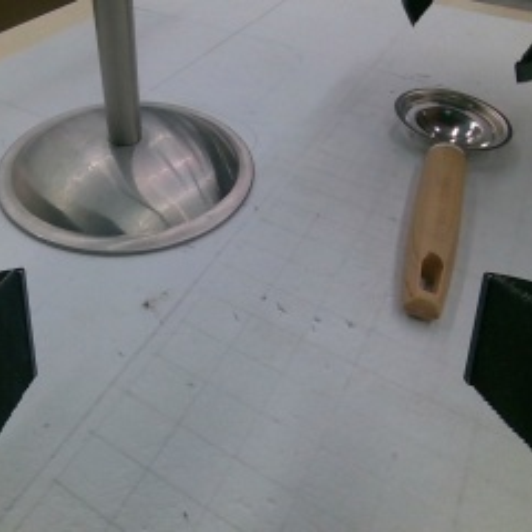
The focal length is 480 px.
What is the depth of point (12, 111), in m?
0.333
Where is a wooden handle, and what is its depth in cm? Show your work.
Pixel: (428, 260)
Opposite edges: (410, 227), (458, 236)
Size in pixels = √((458 - 410)² + (236 - 227)²) = 49 px
Physical size ≈ 2.3 cm
Distance = focal length · physical size / size in pixels = 480 · 2.3 / 49 = 22.5 cm
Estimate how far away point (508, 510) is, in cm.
16.1
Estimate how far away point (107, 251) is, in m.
0.237
